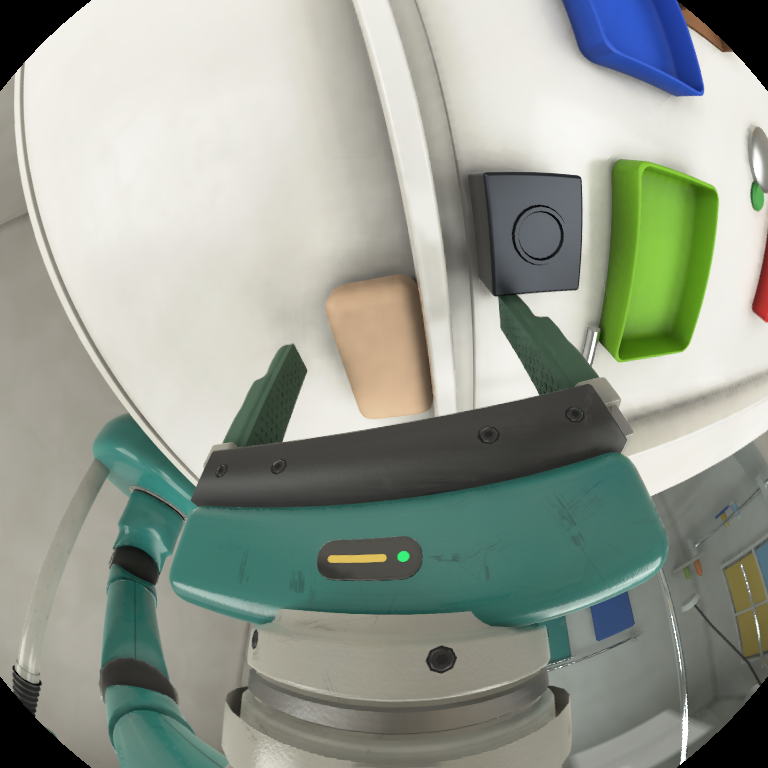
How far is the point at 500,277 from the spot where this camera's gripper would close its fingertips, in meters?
0.060

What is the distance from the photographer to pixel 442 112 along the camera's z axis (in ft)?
0.313

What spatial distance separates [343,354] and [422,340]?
4.3cm

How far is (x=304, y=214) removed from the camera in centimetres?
13.2

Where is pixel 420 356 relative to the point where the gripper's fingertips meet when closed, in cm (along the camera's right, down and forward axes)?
(1.4, 1.1, 0.6)

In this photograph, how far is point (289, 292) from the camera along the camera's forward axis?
0.527 ft

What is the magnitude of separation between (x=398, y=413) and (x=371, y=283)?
3.23 inches

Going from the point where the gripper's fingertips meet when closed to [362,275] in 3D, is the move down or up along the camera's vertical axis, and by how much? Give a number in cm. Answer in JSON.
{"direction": "up", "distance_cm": 3.4}

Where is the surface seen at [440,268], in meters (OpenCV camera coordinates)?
(0.023, -0.047, 0.110)

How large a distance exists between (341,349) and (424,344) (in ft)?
0.147

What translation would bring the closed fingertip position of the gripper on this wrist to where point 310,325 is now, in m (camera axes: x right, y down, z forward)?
(-0.052, -0.010, 0.024)

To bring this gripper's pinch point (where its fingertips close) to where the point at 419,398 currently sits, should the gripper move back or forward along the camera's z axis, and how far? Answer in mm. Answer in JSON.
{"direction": "forward", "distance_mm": 23}

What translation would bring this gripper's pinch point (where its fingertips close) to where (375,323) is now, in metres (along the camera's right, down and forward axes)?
(-0.010, -0.004, -0.008)

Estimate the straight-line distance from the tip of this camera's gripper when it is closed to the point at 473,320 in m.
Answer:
0.053

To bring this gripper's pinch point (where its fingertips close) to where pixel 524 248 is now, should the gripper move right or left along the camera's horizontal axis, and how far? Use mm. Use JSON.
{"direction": "right", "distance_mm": 58}

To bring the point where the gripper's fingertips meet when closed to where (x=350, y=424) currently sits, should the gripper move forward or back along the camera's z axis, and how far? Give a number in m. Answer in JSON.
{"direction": "forward", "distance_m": 0.080}

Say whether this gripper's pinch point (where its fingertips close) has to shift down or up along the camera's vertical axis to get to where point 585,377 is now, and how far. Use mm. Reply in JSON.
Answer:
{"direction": "down", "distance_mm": 24}

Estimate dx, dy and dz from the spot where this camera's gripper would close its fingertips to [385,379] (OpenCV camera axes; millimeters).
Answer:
(-5, 24, 14)

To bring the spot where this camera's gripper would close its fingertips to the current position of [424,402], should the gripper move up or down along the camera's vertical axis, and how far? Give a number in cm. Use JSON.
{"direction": "down", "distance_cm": 3.8}

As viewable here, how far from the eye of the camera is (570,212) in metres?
0.098
